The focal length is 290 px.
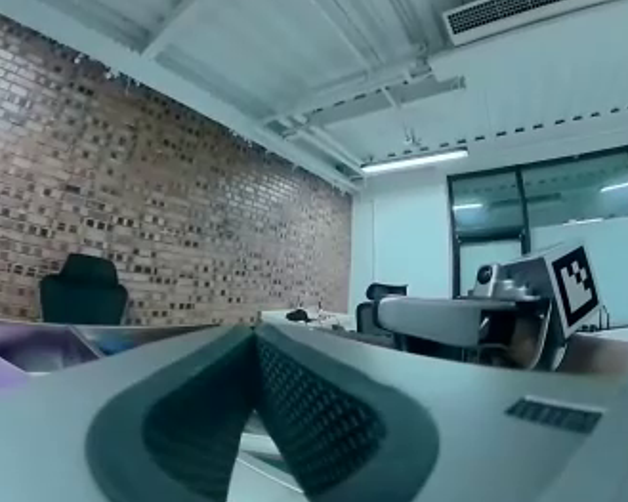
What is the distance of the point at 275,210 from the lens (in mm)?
5129

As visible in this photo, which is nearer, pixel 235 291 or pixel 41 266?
pixel 41 266

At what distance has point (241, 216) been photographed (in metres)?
4.422

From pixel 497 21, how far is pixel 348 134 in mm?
3453

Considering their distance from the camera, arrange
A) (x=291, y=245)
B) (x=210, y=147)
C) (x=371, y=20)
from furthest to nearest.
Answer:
(x=291, y=245), (x=210, y=147), (x=371, y=20)

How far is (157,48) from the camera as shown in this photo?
2581 mm

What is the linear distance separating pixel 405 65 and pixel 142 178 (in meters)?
3.544

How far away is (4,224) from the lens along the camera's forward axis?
175.9 cm

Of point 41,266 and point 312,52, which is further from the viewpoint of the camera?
point 312,52

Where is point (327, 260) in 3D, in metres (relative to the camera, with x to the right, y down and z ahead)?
(0.307, 0.221, 6.680)

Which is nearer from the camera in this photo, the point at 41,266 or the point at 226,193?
the point at 41,266

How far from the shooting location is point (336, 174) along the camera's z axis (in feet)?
21.136

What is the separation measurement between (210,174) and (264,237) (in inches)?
59.06

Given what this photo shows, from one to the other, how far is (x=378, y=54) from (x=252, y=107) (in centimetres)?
226.7

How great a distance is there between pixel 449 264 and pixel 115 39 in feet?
23.301

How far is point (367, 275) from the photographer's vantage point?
7.033 meters

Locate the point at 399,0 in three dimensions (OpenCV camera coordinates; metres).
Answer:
(1.035, -2.566, 2.311)

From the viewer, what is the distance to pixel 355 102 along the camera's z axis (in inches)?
161.75

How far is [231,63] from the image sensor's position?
3.269 meters

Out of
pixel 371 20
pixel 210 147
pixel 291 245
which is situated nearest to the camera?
pixel 371 20

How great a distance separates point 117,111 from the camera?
257.5cm

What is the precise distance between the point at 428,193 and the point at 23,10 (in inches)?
300.86

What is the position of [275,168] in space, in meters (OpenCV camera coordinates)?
(-0.683, -1.496, 5.081)
